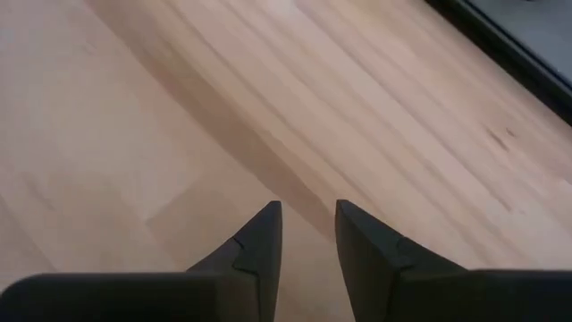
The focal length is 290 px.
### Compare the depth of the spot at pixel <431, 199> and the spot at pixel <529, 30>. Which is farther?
spot at pixel <529, 30>

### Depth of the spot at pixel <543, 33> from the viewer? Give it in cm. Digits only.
28.8

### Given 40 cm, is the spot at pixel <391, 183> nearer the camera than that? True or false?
true

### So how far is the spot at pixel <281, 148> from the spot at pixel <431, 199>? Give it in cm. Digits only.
11.7

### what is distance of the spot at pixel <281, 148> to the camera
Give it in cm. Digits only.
20.4

